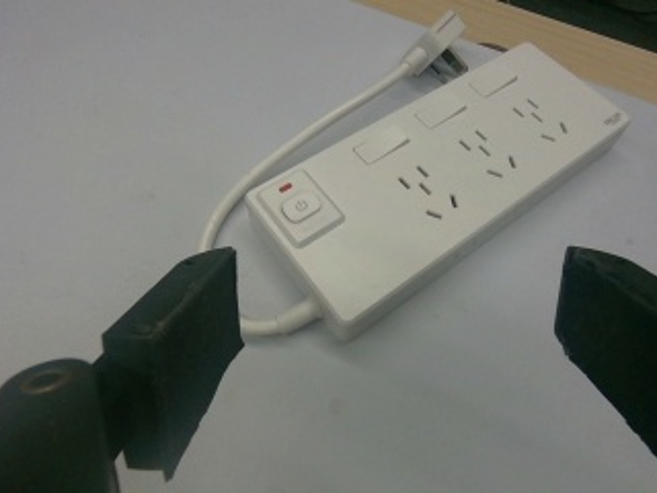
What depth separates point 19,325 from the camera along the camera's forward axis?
22.1 cm

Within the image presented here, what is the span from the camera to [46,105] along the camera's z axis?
291mm

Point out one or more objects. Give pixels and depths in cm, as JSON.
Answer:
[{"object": "power strip", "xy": [436, 196], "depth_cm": 22.2}]

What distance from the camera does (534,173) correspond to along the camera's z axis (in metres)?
0.230

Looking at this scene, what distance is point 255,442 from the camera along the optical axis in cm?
19.3

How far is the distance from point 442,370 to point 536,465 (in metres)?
0.055

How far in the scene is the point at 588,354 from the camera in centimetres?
8.6

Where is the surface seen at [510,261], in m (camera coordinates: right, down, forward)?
(0.098, 0.008, 0.233)

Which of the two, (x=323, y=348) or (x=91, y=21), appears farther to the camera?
(x=91, y=21)

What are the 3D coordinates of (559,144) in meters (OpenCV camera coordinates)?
(0.129, -0.057, 0.240)

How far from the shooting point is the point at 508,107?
252 millimetres

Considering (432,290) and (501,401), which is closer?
(501,401)

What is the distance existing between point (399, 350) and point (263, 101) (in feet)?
0.588

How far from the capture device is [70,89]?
29.7cm

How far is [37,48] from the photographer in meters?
0.316

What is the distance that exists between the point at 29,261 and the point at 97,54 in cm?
15.8

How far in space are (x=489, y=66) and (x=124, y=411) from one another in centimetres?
27.6

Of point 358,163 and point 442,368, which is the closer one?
point 442,368
